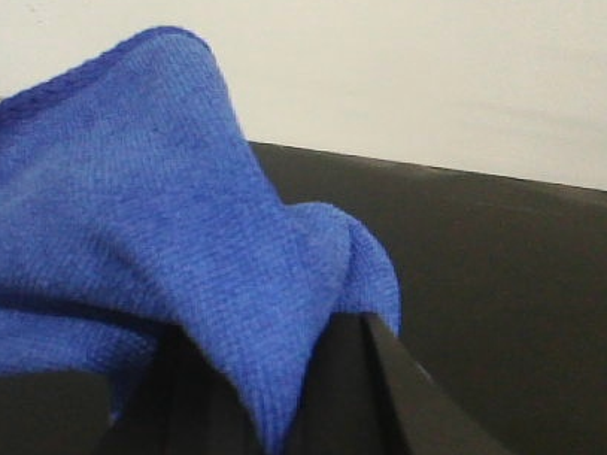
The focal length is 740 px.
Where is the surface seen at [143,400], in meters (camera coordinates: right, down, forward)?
(-0.020, 0.022, 0.094)

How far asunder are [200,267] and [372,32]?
67.0 cm

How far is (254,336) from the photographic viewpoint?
96 mm

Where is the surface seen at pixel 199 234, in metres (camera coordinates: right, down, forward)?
(-0.015, 0.001, 0.106)

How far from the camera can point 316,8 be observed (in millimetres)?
723

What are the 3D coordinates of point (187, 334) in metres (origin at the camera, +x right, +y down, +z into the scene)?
(-0.017, 0.015, 0.108)

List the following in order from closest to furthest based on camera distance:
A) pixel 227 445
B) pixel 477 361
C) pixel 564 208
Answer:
pixel 227 445 → pixel 477 361 → pixel 564 208

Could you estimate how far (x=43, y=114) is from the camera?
134mm

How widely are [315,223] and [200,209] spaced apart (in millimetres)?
21

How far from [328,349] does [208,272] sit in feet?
0.066

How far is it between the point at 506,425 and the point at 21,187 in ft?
1.468

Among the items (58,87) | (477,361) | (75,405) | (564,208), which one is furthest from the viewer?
(564,208)

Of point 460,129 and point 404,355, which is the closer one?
point 404,355

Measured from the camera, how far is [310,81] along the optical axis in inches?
30.24

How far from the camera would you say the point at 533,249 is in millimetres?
710

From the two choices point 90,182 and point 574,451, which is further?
point 574,451

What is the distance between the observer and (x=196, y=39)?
0.128m

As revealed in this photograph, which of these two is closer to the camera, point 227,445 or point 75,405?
point 227,445

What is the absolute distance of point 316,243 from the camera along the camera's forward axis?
0.116 metres

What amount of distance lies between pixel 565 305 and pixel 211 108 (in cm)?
57.8

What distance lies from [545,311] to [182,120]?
0.563 metres

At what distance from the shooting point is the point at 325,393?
9.7 centimetres

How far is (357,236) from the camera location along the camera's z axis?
0.432 ft
